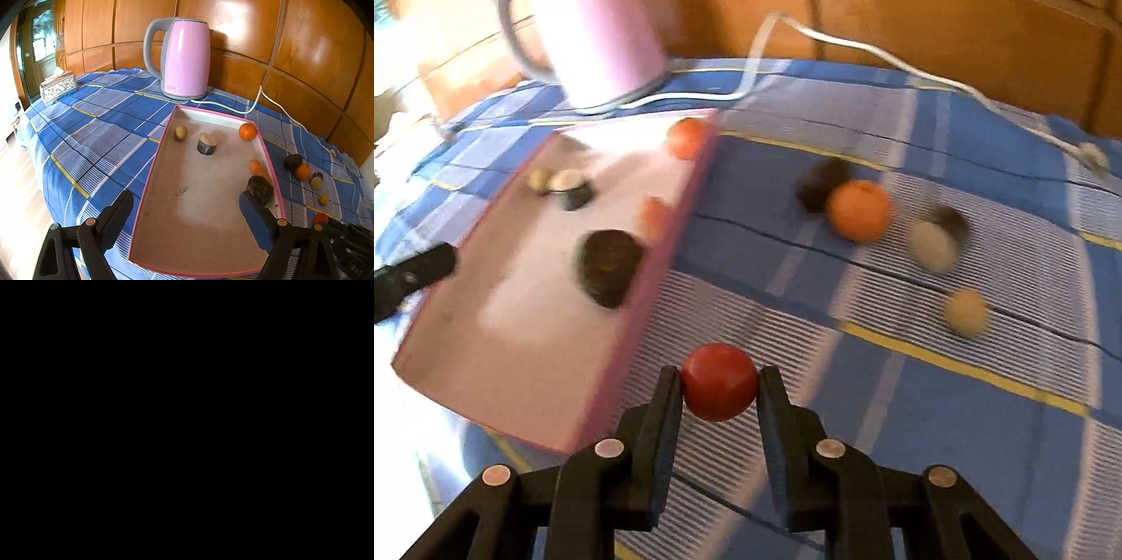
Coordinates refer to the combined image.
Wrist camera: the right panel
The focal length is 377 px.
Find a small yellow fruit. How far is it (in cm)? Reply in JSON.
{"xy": [965, 312], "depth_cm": 16.3}
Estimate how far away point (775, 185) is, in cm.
27.8
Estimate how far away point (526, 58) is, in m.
0.394
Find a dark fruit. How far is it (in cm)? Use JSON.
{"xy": [822, 181], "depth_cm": 22.9}
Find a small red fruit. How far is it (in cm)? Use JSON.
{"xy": [719, 380], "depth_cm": 11.0}
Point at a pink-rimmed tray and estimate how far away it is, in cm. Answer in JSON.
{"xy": [660, 273], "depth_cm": 22.3}
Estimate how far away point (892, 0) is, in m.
0.323
